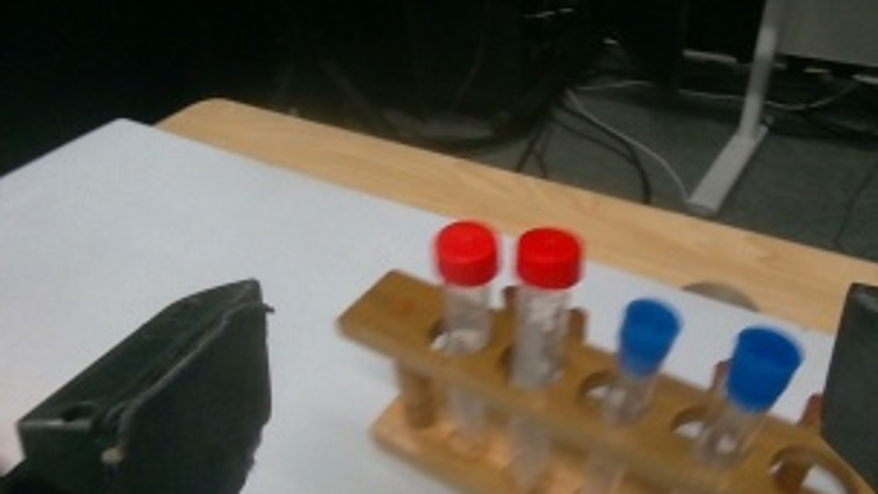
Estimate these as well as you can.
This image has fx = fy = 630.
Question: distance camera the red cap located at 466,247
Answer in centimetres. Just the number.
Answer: 19.1

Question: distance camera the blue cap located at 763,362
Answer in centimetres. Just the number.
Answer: 15.7

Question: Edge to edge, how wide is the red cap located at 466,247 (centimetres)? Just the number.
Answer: 1.8

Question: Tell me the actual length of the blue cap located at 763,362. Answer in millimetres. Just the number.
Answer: 22

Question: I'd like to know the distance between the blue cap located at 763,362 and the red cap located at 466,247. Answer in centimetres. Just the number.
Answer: 8.8

